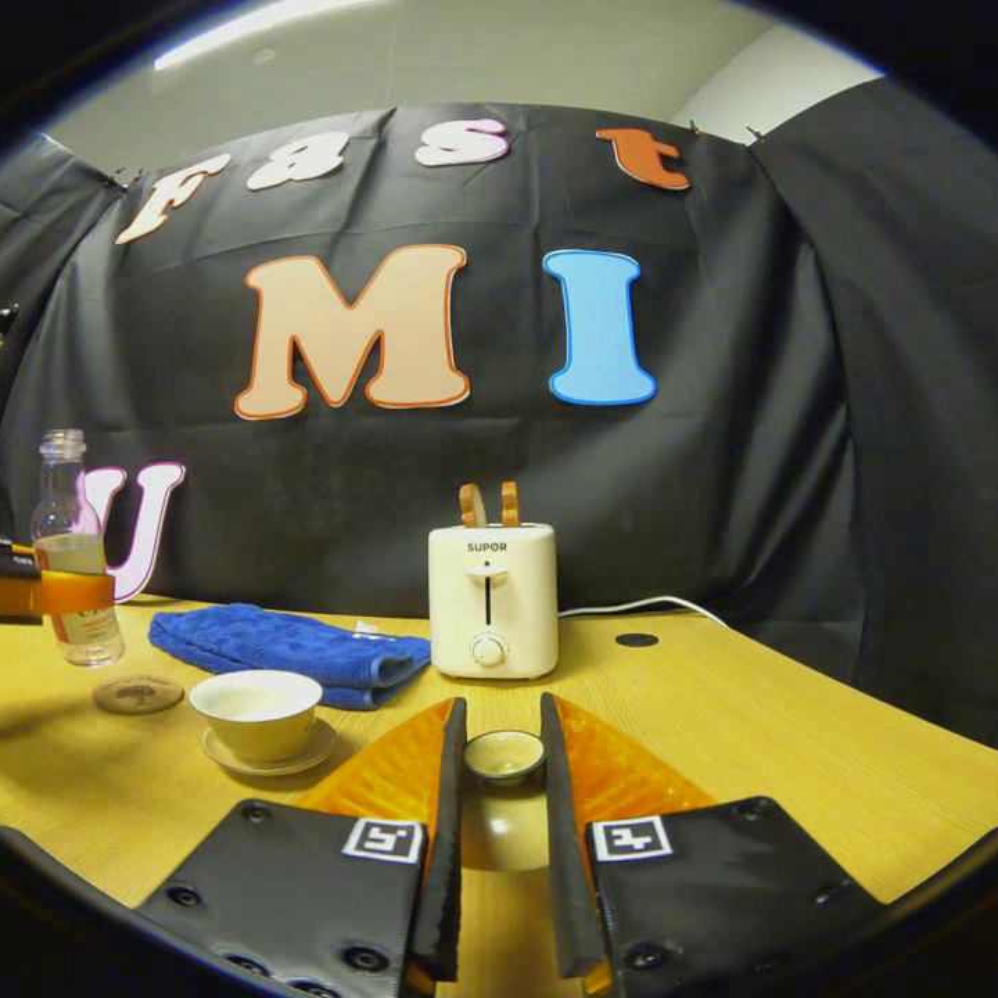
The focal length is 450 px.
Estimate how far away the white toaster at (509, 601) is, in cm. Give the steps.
Actual size ≈ 12.7 cm
Opposite edges: (430, 603), (556, 600)
Size in pixels = √((556 - 430)² + (603 - 600)²) = 126 px
Depth = focal length × actual size / size in pixels = 450 × 12.7 / 126 = 45.4 cm
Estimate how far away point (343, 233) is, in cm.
64.7
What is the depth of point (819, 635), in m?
0.570
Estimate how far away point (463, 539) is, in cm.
42.6
